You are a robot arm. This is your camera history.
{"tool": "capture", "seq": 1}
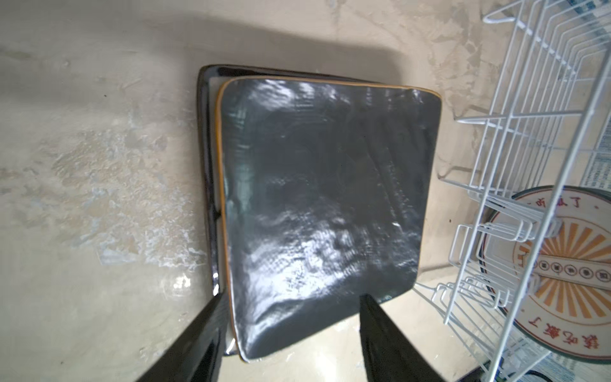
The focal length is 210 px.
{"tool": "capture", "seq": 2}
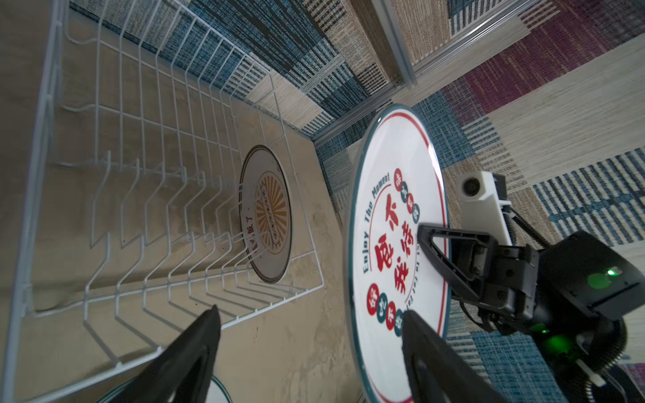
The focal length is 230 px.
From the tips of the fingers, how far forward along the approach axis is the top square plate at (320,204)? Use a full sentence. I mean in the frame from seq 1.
Along the gripper's pointing direction, the top square plate at (320,204) lies ahead of the fingertips by 0.084 m.
